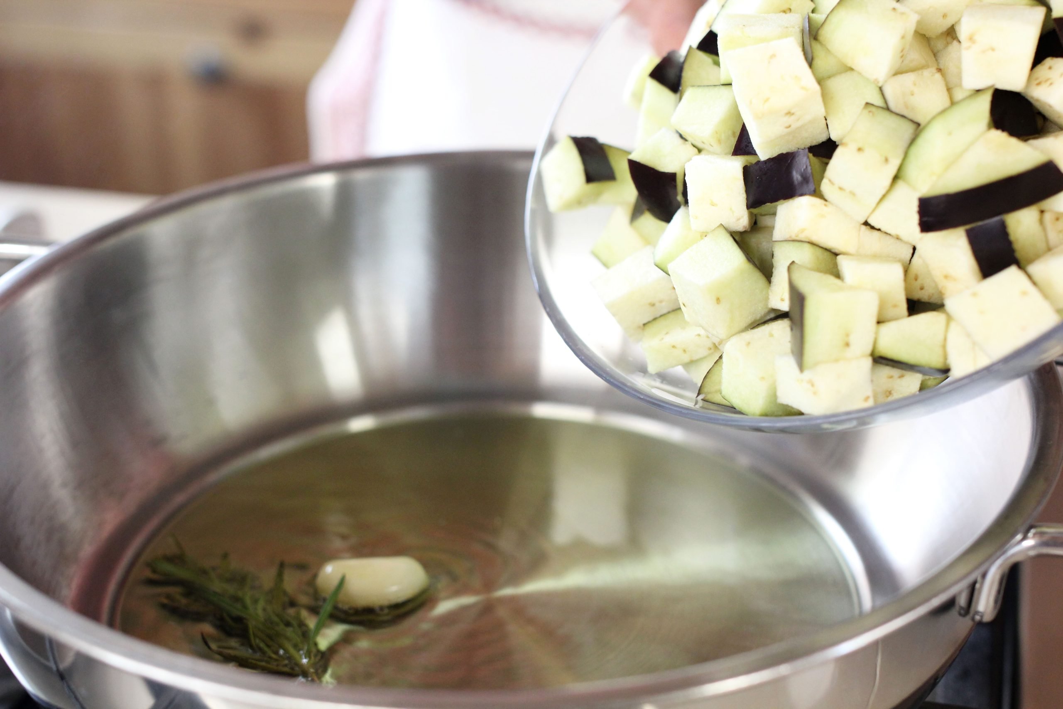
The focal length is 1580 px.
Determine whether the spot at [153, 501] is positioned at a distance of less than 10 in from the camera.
no
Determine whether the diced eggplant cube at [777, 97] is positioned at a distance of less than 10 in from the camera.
no
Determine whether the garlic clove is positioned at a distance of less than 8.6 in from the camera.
no
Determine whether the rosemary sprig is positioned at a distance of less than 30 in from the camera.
yes
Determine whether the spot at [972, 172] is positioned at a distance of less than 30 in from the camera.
yes
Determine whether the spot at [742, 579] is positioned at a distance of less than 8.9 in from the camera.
no
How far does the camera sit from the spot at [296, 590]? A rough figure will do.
It's about 17 in away.
